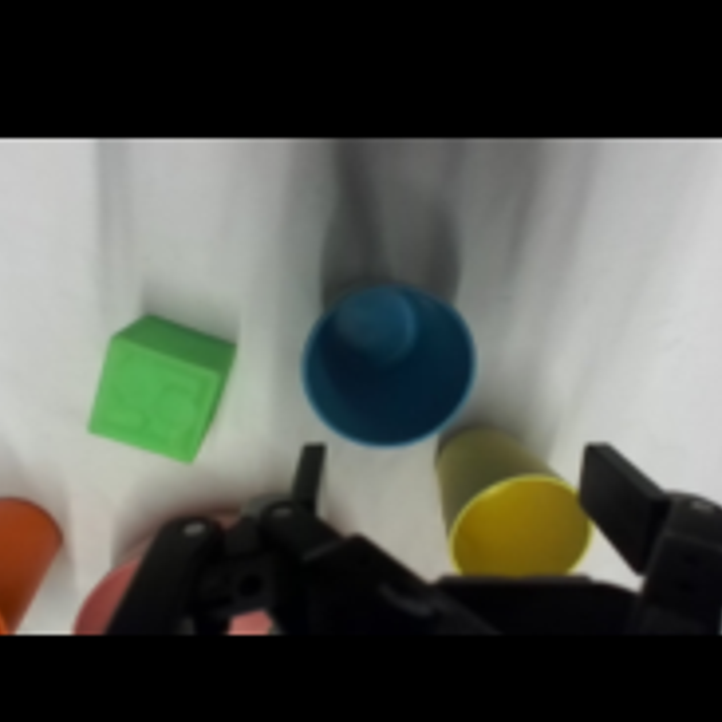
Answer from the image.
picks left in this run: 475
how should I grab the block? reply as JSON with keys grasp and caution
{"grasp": "close the fingers on two opposite side faces", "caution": "square up to the faces first so it doesn't twist"}
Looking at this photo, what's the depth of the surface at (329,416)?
Approx. 240 millimetres.
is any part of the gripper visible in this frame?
Yes, its black fingers show along the bottom.
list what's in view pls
green block, cups, pink object, orange object, black gripper, white cloth
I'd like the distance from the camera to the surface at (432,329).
Approx. 274 millimetres.
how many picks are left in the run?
475 picks
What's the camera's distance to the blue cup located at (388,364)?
Approx. 294 millimetres.
